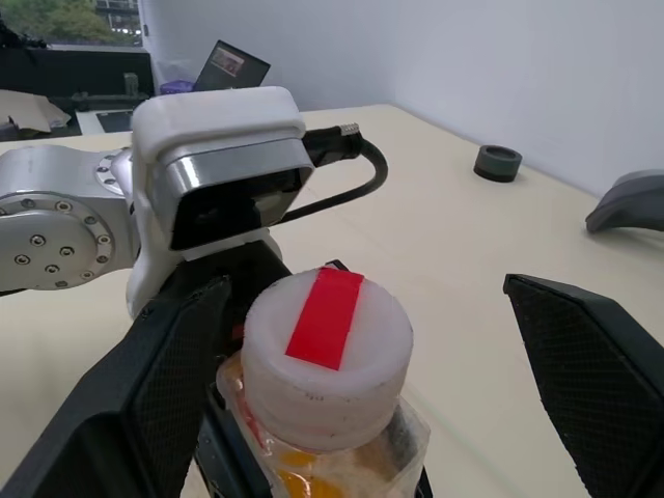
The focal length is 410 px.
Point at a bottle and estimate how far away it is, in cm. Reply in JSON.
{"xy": [312, 384], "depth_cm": 7.9}
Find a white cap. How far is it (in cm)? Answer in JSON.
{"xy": [322, 409], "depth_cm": 8.0}
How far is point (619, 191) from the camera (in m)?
0.455
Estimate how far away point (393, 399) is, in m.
0.090
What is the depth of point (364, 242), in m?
0.421
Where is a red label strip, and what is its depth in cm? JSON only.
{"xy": [322, 331], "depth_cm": 8.8}
